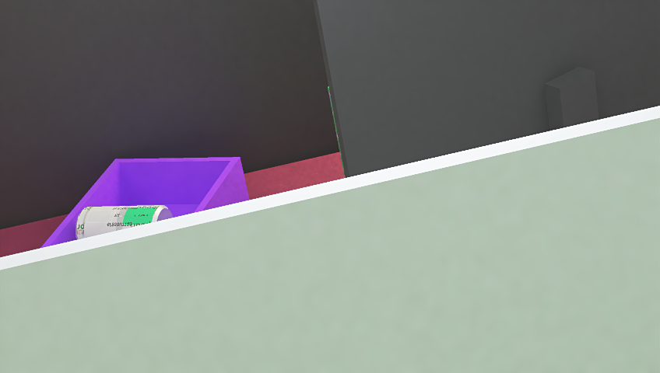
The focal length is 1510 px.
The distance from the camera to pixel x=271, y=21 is 2.20 m.
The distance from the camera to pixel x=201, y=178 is 2.20 m.
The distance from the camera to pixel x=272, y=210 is 1.16 m.
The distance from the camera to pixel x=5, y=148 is 2.22 m.
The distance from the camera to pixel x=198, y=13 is 2.18 m.
